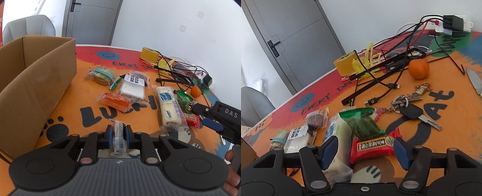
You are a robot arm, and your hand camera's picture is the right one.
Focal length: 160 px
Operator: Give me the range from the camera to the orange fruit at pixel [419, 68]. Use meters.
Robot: approximately 0.267 m
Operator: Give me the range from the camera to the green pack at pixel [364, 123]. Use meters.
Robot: approximately 0.205 m
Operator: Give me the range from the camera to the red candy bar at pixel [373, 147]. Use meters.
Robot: approximately 0.180 m
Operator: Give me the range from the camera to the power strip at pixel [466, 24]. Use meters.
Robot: approximately 0.346 m
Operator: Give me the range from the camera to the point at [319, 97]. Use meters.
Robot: approximately 0.427 m
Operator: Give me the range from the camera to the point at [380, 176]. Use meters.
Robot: approximately 0.162 m
